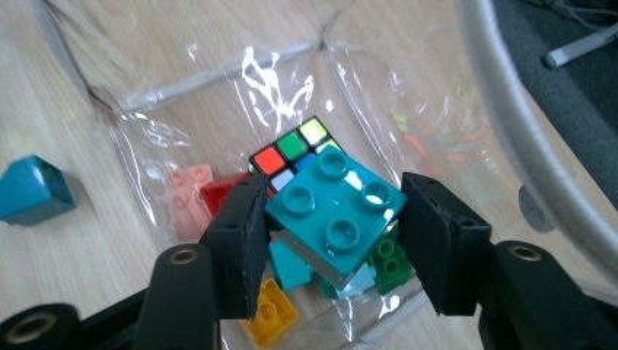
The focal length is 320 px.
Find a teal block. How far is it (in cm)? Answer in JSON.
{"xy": [32, 191], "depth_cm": 18.7}
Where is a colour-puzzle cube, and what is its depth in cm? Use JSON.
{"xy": [287, 150], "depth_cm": 20.2}
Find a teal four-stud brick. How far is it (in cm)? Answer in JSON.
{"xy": [335, 209], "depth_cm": 9.0}
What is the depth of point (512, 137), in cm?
7.9
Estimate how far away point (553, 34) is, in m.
1.388
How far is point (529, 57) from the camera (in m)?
1.316
